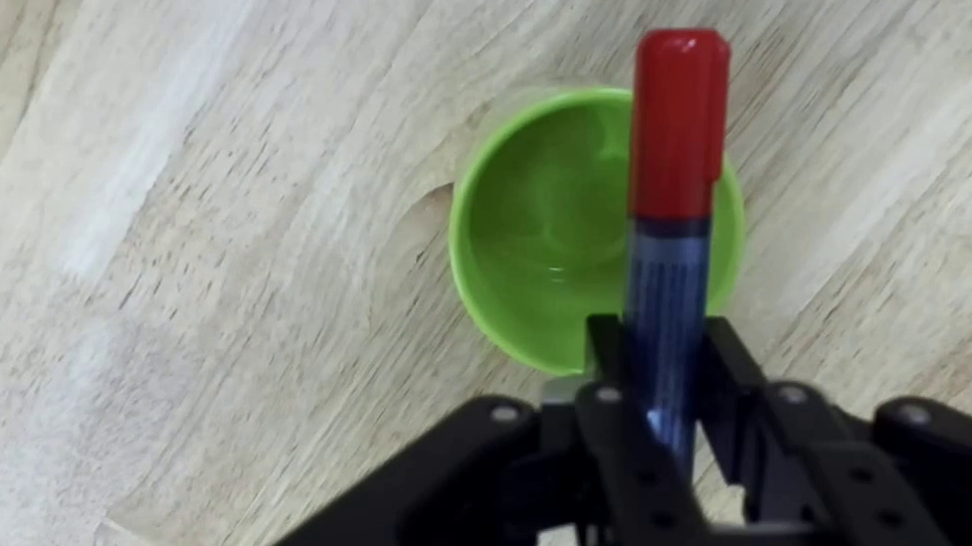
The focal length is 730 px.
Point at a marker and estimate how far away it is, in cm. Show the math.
Pixel: (681, 123)
Edge pixels: (629, 249), (708, 254)
Span in the image = √((708 - 629)² + (254 - 249)²) = 79 px
Actual span ≈ 1.6 cm
Distance from the camera = focal length × actual span / span in the image = 730 × 1.6 / 79 = 14.8 cm
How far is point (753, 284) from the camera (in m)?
0.32
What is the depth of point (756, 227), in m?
0.31
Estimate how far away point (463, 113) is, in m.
0.29
